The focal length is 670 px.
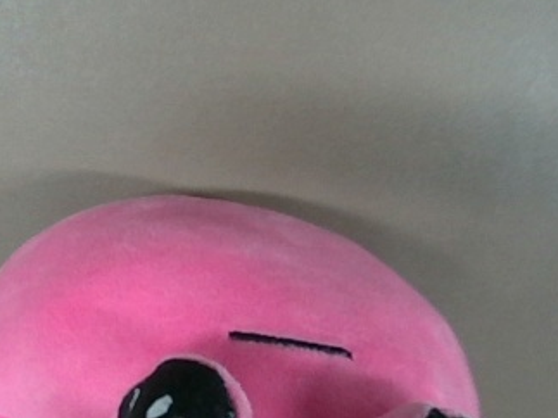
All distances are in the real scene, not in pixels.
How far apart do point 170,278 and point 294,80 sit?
12.1 cm

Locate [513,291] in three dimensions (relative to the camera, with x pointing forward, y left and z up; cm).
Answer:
(32.3, -11.1, -4.0)

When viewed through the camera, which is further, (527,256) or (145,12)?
(527,256)

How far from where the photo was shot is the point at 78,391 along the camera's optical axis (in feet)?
0.613

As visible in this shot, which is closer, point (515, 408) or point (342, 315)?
point (342, 315)

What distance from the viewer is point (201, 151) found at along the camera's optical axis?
29.0 cm

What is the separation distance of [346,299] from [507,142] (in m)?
0.136

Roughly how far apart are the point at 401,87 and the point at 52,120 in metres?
0.147

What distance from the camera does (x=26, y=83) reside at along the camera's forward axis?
10.84 inches

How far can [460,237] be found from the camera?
0.314 m

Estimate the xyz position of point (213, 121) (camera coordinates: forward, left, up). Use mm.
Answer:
(289, 28, 36)

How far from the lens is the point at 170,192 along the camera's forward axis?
29.3cm

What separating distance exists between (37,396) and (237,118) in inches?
5.78

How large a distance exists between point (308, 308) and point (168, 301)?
0.043m

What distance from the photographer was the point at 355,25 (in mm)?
289

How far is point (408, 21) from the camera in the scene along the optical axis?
0.291 metres

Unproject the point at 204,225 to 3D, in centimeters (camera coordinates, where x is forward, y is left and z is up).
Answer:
(22.7, 2.5, -0.6)

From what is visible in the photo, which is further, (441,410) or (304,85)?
(304,85)

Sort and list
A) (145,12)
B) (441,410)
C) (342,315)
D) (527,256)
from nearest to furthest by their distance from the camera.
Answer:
(441,410) → (342,315) → (145,12) → (527,256)

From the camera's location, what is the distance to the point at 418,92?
11.73 inches

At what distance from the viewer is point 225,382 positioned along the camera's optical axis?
0.540ft

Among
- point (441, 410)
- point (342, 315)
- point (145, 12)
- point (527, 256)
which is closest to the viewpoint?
point (441, 410)
